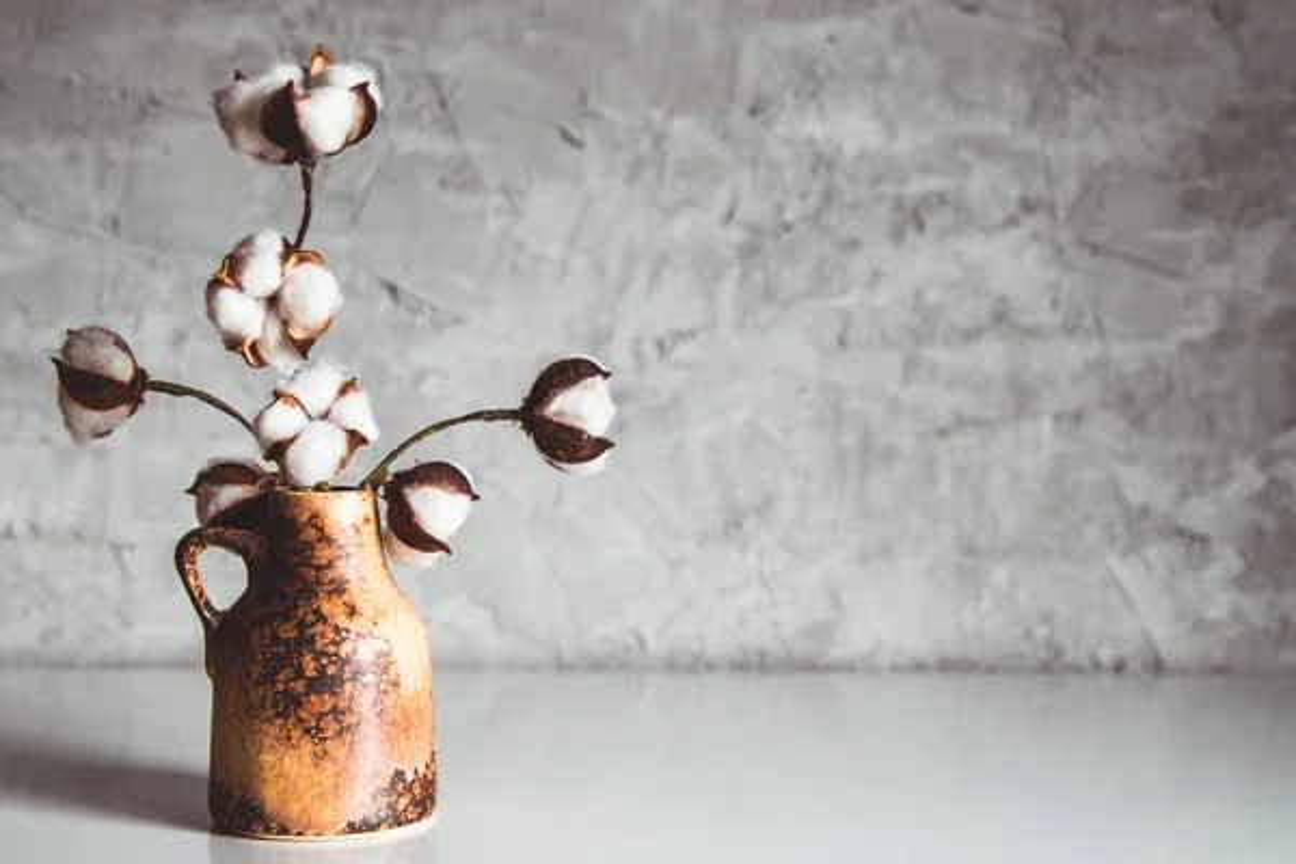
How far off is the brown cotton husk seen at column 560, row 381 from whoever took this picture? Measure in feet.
4.2
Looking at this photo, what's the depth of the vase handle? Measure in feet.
4.2
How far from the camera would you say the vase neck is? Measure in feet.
4.1
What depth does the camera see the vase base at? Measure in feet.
4.1
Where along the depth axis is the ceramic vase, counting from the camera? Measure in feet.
4.0
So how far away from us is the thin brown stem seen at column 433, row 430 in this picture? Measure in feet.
4.2
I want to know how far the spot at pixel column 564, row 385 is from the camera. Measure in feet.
4.2
